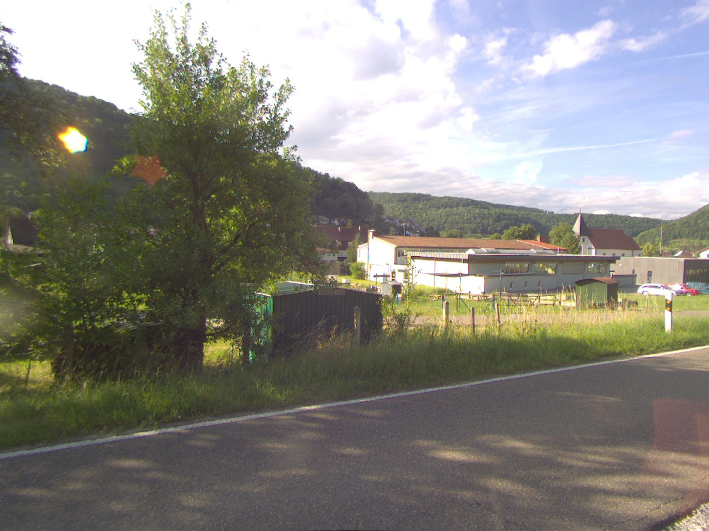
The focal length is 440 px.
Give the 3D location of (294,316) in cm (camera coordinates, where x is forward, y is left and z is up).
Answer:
(865, 121, -98)

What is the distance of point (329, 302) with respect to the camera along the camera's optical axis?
9010mm

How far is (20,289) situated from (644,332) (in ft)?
36.6

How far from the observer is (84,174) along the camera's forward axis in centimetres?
590

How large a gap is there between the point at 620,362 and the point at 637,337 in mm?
2284

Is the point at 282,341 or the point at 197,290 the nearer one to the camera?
the point at 197,290

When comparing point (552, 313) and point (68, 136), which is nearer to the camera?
point (68, 136)

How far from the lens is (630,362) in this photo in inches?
281

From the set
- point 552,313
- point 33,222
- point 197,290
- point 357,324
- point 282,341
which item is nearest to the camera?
point 197,290

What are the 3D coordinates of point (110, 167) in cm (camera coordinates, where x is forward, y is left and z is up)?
(633, 356, 138)

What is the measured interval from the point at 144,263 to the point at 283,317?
10.2ft

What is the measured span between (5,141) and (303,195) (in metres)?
4.89

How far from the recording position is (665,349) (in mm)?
8211

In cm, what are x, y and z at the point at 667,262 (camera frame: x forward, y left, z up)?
(8010, -5689, 56)

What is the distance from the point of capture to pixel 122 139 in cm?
540

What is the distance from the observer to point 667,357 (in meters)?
7.60

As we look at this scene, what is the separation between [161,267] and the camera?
587cm

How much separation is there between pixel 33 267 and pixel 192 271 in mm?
2081

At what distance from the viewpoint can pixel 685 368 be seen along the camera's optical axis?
22.0 ft

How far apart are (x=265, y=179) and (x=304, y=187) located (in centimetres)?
80

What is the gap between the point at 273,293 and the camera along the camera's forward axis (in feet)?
27.7

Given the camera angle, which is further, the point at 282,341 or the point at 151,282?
the point at 282,341

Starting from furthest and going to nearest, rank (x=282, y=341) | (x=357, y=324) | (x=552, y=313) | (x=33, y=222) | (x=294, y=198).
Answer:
(x=552, y=313), (x=357, y=324), (x=282, y=341), (x=294, y=198), (x=33, y=222)
